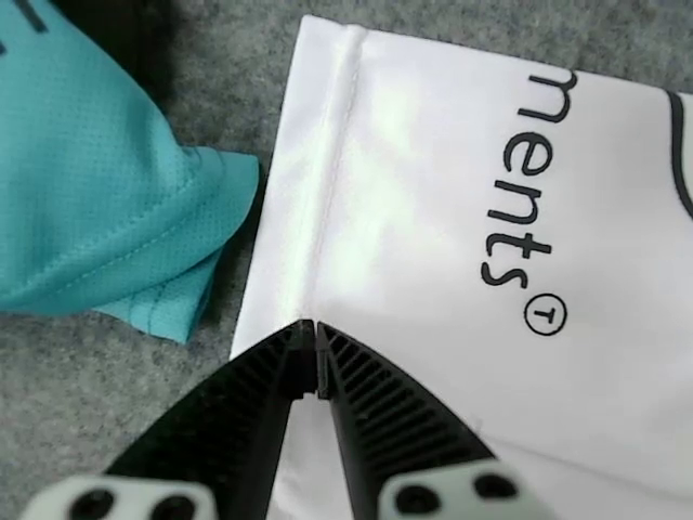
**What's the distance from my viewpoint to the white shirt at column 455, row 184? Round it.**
14 cm.

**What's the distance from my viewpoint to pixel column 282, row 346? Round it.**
12 cm.

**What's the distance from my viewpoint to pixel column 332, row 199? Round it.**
14 cm.

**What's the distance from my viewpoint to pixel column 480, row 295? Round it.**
14 cm.

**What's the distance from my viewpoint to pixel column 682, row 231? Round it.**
13 cm.

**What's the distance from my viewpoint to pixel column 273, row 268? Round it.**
14 cm.

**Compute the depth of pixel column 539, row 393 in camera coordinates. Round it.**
14 cm.

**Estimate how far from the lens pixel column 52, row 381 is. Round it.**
15 cm.

